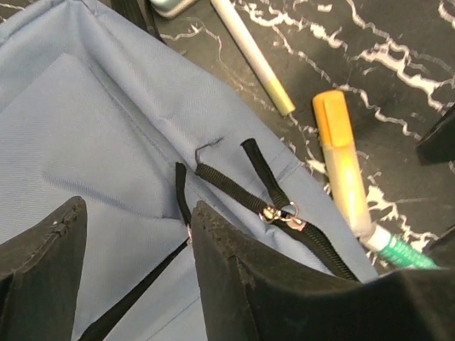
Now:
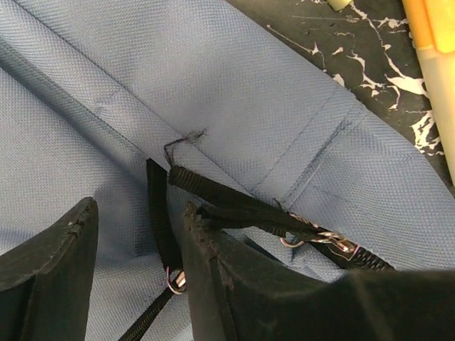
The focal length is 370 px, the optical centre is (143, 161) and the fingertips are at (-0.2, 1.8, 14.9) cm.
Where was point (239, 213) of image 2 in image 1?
[239, 193]
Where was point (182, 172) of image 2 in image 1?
[205, 167]
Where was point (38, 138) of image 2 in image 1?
[115, 131]
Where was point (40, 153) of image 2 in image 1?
[114, 140]
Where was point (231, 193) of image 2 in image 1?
[234, 182]
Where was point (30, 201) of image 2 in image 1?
[98, 170]
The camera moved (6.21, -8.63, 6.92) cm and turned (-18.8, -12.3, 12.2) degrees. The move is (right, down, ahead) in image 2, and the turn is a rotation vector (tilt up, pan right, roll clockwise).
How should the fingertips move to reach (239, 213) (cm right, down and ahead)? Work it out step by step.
Match in image 1: (239, 193)
Lens distortion: small
Without the rotation = (239, 193) rotated by (18.8, 12.3, -12.2) degrees = (327, 34)
Parallax in y = 34 - 213 = -179 px
Pixels from centre = 34 - 161 = -127 px
Depth = (focal length * move down - pixels from centre * move ahead) / parallax = (370 * (-8.63) - (-127) * 6.92) / (-179) = (-3193.1 - (-878.84)) / (-179) = -2314.26 / (-179) = 12.9 cm
Right of the camera = (x - centre x) * depth / focal length = (239 - 143) * 12.9 / 370 = 3.3 cm
Down from the camera = (y - centre y) * depth / focal length = (213 - 161) * 12.9 / 370 = 1.8 cm
From the fingertips = (right, down, depth) - fingertips = (3.3, 1.8, 12.9) - (-0.2, 1.8, 14.9) = (3.5, 0.0, -2.0) cm
Is that point where the fingertips would close? maybe
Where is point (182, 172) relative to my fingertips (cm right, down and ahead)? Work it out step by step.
Match in image 1: (205, 167)
Lens distortion: small
Without the rotation = (205, 167) rotated by (18.8, 12.3, -12.2) degrees = (283, 14)
Parallax in y = 14 - 172 = -158 px
Pixels from centre = 14 - 161 = -147 px
Depth = (focal length * move down - pixels from centre * move ahead) / parallax = (370 * (-8.63) - (-147) * 6.92) / (-158) = (-3193.1 - (-1017.24)) / (-158) = -2175.86 / (-158) = 13.8 cm
Right of the camera = (x - centre x) * depth / focal length = (182 - 143) * 13.8 / 370 = 1.5 cm
Down from the camera = (y - centre y) * depth / focal length = (172 - 161) * 13.8 / 370 = 0.4 cm
From the fingertips = (right, down, depth) - fingertips = (1.5, 0.4, 13.8) - (-0.2, 1.8, 14.9) = (1.7, -1.4, -1.1) cm
Is that point where the fingertips would close? no
